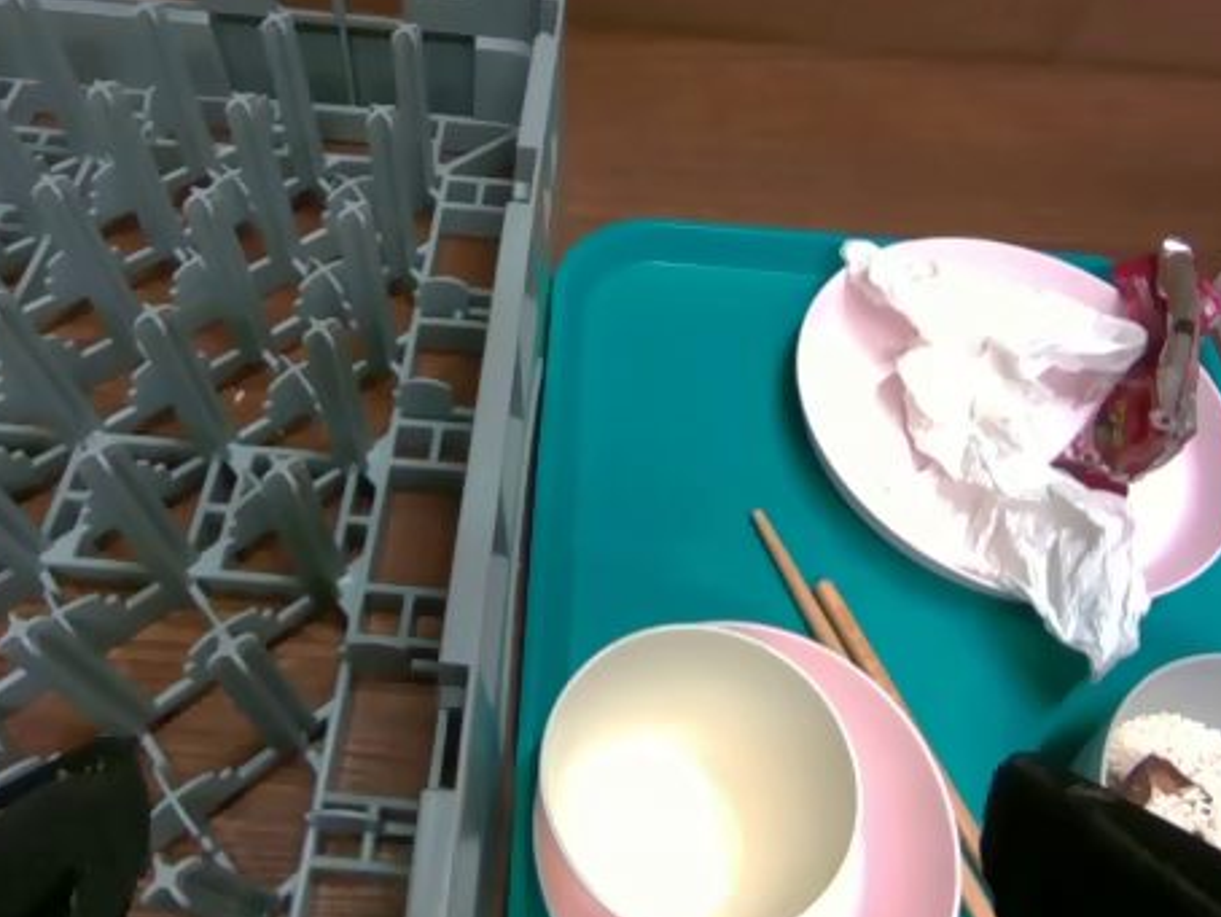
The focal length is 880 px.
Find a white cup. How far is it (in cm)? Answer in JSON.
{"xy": [695, 767], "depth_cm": 21.3}
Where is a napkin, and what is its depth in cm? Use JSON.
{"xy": [1012, 337], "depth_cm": 36.4}
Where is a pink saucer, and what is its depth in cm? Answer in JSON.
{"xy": [923, 864], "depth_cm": 24.2}
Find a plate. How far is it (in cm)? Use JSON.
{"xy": [1187, 498], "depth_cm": 35.6}
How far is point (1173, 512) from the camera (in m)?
0.353
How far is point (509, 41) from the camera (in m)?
0.405
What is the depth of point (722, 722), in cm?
21.8
